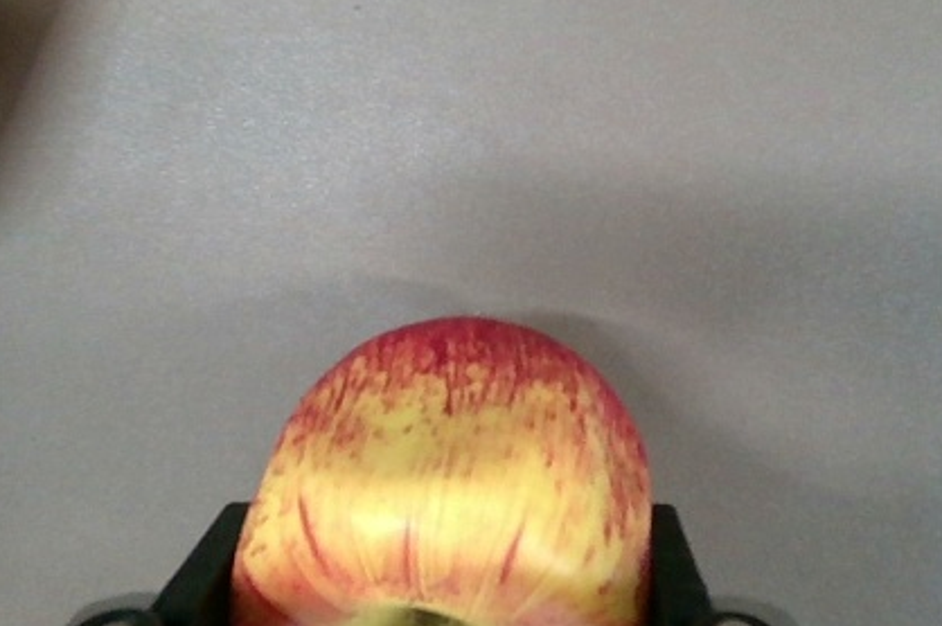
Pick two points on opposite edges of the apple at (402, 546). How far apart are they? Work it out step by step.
Actual span ≈ 5.8 cm
Endpoints: (240, 546), (647, 546)
Apparent span = 647 − 240 = 407 px
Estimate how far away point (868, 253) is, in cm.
18.7
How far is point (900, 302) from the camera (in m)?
0.19
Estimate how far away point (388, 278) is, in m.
0.19
